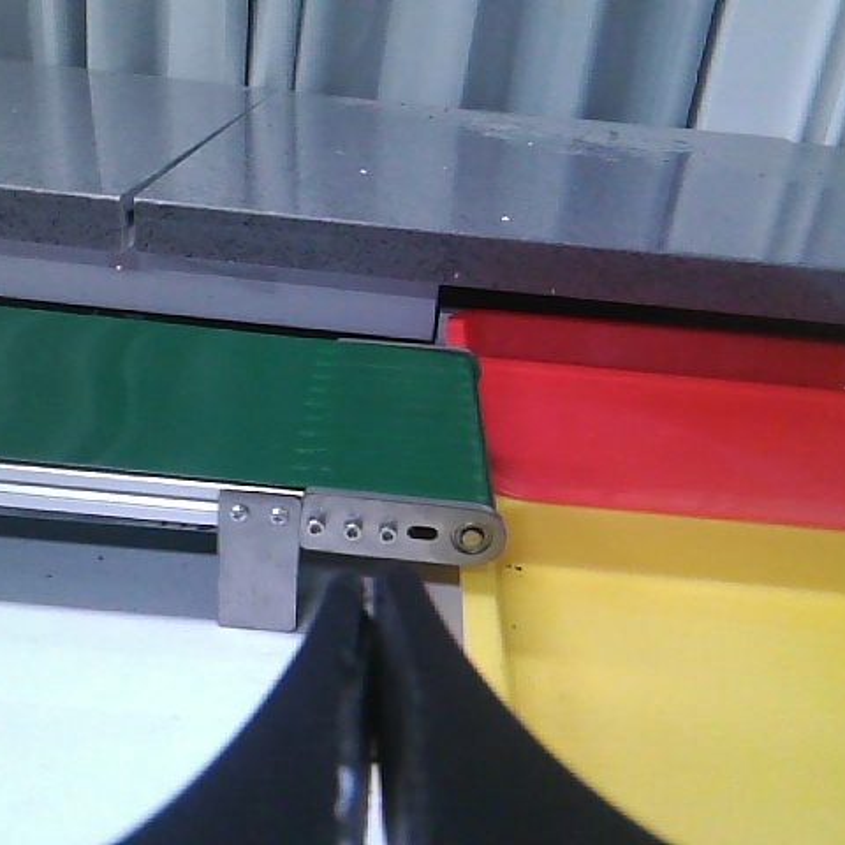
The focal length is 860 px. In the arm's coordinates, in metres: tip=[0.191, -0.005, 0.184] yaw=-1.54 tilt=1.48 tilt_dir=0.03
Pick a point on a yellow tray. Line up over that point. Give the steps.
Yellow tray: at (727, 669)
Going straight down, the gripper lands: below the image
Gap right in the image ≈ 0.150 m
Gap up in the image ≈ 0.189 m
Image right, in the arm's axes = (cos(yaw), sin(yaw)) = (cos(-1.54), sin(-1.54)) = (0.031, -1.000)
Image up, in the arm's axes = (-sin(yaw), cos(yaw)) = (1.000, 0.031)
Move = gap right × image right + gap up × image up = 0.150 × (0.031, -1.000) + 0.189 × (1.000, 0.031) = (0.194, -0.144) m
New position = tip + move = (0.191, -0.005) + (0.194, -0.144) = (0.385, -0.149) m
Length of the move = √(0.194² + (-0.144)²) = 0.242 m
Lined up to begin with (within 0.02 m)? 0.242 ≥ 0.02, so no
